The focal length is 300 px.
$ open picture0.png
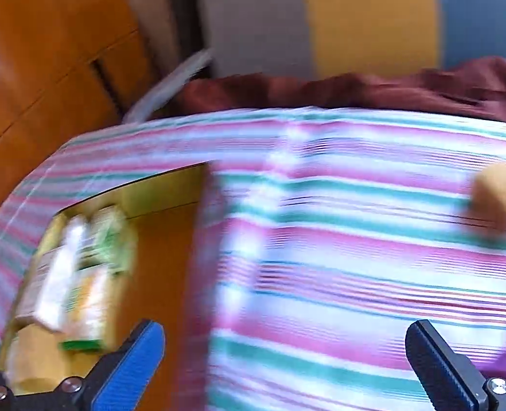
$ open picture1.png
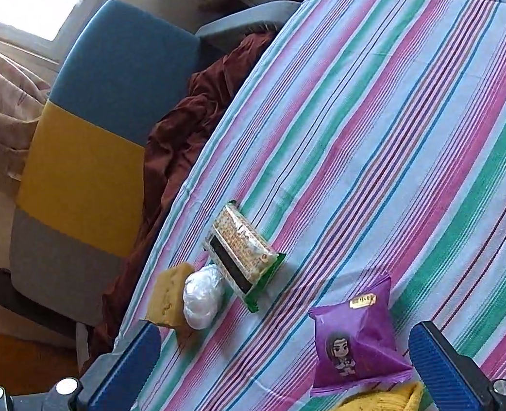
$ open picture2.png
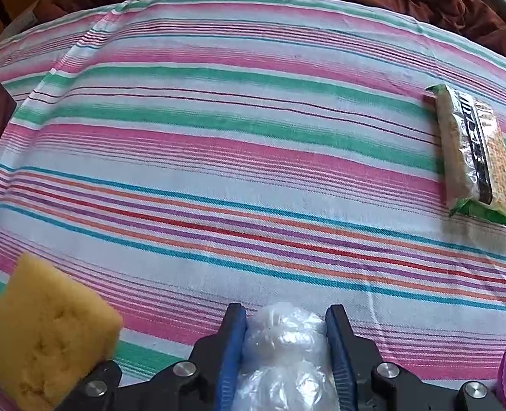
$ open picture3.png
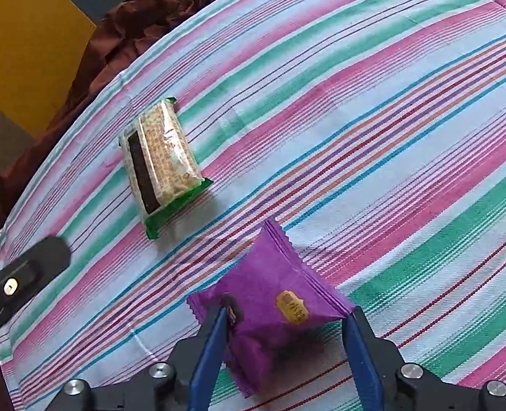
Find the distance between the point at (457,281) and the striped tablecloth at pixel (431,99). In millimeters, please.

104

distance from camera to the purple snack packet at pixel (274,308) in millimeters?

110

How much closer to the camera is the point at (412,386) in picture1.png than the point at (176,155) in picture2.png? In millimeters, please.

50

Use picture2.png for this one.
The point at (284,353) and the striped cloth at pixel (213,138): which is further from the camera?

striped cloth at pixel (213,138)

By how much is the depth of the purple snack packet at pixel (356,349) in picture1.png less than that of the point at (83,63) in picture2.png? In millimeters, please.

106

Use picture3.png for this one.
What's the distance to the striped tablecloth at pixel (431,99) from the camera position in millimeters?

142

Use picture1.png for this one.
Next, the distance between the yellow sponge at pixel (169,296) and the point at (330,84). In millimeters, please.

264

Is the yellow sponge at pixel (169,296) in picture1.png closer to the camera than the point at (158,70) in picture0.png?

Yes

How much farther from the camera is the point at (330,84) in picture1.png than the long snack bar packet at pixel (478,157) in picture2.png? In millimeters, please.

125

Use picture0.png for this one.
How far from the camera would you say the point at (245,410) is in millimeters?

173

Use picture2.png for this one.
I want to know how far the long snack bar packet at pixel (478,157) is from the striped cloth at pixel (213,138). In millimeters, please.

154

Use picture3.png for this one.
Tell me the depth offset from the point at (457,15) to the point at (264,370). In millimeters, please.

-35

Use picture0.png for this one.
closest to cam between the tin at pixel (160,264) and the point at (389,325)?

point at (389,325)

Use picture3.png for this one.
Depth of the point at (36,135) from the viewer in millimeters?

725

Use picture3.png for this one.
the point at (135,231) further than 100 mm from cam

Yes

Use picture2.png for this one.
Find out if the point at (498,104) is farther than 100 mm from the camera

Yes

